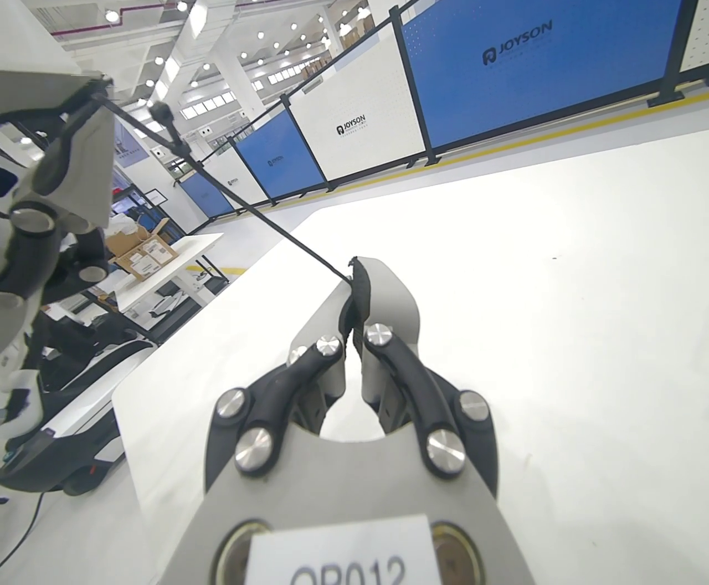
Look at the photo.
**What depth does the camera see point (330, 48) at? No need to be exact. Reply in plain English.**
Close to 5.1 metres.

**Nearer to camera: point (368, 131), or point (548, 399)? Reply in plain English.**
Point (548, 399) is closer to the camera.

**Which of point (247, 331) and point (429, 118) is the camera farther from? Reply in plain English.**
Point (429, 118) is deeper.

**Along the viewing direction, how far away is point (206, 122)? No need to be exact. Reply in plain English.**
It's 5.2 metres away.

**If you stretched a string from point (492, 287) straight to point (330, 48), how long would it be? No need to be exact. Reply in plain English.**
Straight line: 6.8 metres.

